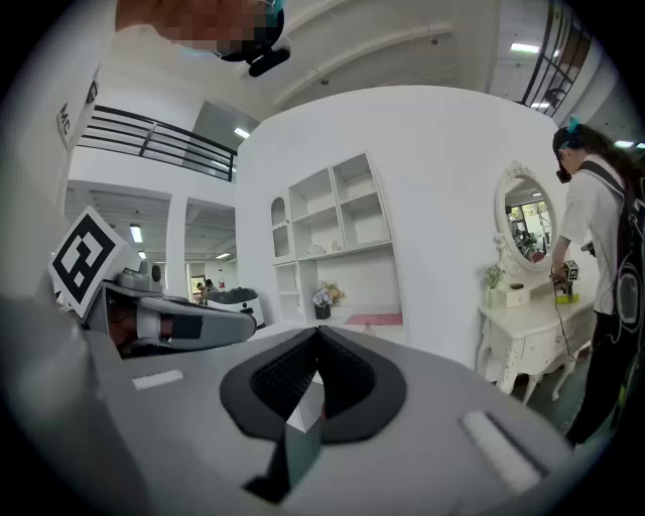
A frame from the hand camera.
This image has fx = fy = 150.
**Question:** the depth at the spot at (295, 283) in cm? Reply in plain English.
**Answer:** Roughly 143.7 cm from the viewpoint.

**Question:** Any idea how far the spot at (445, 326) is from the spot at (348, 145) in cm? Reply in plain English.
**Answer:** My estimate is 164.4 cm.

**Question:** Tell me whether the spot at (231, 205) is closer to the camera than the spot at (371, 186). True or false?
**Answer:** False.

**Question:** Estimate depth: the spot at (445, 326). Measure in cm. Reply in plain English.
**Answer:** The camera is 83.1 cm from the spot at (445, 326).

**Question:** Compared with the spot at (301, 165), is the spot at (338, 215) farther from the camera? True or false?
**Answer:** False.

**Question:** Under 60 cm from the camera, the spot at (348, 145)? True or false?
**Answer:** False.

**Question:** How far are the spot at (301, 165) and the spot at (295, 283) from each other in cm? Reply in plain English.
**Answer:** roughly 120.4 cm

